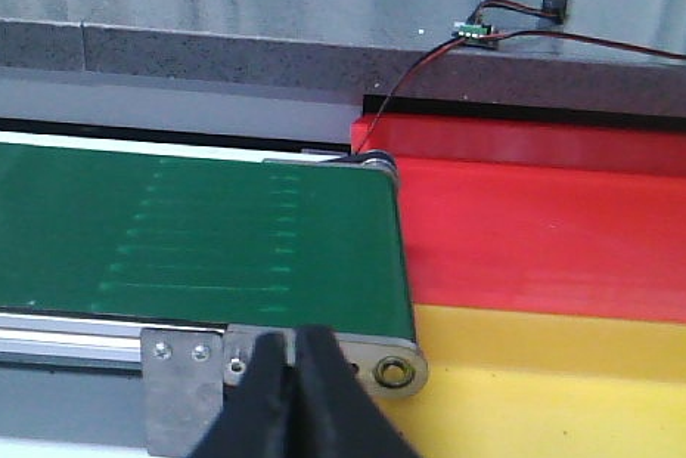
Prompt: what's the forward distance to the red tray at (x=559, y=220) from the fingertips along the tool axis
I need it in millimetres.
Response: 374 millimetres.

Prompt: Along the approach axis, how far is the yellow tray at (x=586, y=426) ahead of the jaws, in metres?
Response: 0.184 metres.

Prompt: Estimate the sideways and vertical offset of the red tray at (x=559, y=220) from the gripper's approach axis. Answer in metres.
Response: Right by 0.185 metres, then down by 0.129 metres.

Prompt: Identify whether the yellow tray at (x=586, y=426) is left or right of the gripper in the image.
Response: Right.

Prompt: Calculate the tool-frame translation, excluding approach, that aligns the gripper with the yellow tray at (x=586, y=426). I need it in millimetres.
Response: Right by 135 millimetres, then down by 153 millimetres.

